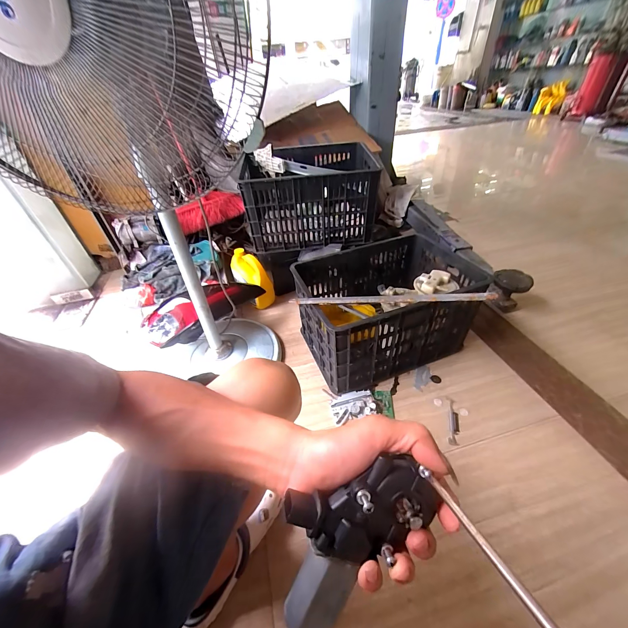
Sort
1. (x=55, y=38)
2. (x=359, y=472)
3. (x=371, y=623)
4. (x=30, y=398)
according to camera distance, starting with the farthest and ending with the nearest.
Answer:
(x=371, y=623)
(x=55, y=38)
(x=30, y=398)
(x=359, y=472)

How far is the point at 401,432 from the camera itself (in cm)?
20.4

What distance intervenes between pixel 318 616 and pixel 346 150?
1.327 metres

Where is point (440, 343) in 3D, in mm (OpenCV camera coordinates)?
(397, 94, 864)

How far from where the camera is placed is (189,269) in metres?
0.682

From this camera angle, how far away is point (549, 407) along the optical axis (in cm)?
74.5

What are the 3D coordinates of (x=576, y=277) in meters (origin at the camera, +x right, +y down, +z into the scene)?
(1.104, -0.153, 1.162)

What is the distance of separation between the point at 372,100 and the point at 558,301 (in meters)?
1.327

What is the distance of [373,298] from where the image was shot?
2.144 feet

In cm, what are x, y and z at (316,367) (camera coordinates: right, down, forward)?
(0.9, 17.2, 89.7)

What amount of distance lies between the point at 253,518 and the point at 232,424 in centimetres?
42.5

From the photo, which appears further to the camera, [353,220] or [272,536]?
[353,220]

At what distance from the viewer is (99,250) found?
4.380ft

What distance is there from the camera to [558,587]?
0.488 meters

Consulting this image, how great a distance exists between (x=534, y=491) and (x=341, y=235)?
0.929 meters

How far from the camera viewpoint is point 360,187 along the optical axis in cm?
94.3

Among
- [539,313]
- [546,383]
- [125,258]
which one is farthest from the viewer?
[125,258]

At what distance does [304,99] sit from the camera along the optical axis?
145.7cm

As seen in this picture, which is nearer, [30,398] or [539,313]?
[30,398]

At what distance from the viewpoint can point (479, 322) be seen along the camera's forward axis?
982 mm

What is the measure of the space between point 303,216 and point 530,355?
2.880 ft

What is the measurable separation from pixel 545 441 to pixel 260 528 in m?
0.692

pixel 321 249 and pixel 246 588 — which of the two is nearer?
pixel 246 588
